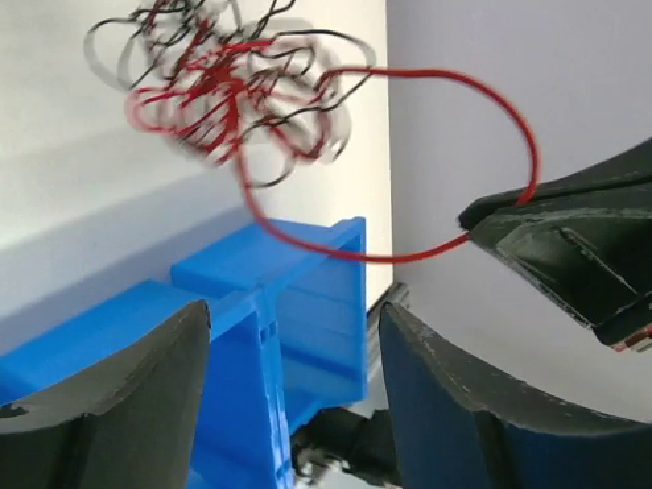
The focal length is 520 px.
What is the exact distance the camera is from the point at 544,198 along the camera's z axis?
0.21 meters

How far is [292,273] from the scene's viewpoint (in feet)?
1.27

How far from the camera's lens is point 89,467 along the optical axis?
0.06 metres

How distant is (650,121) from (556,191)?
528 millimetres

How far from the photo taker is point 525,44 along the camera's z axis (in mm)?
660

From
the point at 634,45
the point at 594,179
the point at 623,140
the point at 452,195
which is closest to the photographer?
the point at 594,179

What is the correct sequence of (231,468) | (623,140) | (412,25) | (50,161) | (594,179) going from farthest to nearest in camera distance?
(412,25)
(623,140)
(231,468)
(50,161)
(594,179)

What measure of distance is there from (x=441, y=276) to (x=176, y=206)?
55.6 cm

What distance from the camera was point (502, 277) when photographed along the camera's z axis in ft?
2.67

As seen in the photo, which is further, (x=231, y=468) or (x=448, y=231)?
(x=448, y=231)

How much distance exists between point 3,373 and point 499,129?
2.124 ft

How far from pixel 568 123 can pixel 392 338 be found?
0.64 m

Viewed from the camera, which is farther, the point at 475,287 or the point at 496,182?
the point at 475,287

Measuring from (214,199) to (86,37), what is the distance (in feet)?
0.56

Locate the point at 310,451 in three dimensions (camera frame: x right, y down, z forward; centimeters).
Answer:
(-2.0, 27.2, 67.4)

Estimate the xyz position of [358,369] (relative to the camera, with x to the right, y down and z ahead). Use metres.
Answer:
(0.033, 0.129, 0.534)

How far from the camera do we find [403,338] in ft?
0.39

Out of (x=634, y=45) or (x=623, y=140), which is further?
(x=623, y=140)

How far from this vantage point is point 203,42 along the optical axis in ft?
1.37

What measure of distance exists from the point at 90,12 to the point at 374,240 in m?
0.52

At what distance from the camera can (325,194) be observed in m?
0.62

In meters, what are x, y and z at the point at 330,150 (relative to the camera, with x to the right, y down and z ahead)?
(0.005, -0.111, 0.619)

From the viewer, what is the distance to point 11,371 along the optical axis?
300 millimetres
